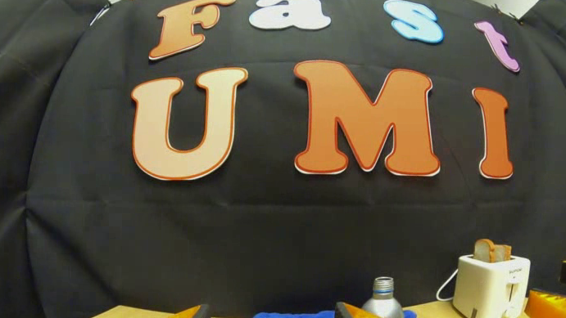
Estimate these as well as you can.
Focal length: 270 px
does point (442, 263) sit further than 20 centimetres away from the lens
Answer yes or no. yes
Tell me which of point (134, 34) and point (446, 172) is more distant from the lens. It would be point (134, 34).
Which object has the greater depth, point (323, 236) or point (319, 50)? Point (319, 50), I'd say.
What's the camera depth reading for point (400, 84)? About 59.7 centimetres.
How far from the camera would you say point (339, 87) is? About 59.3 centimetres.
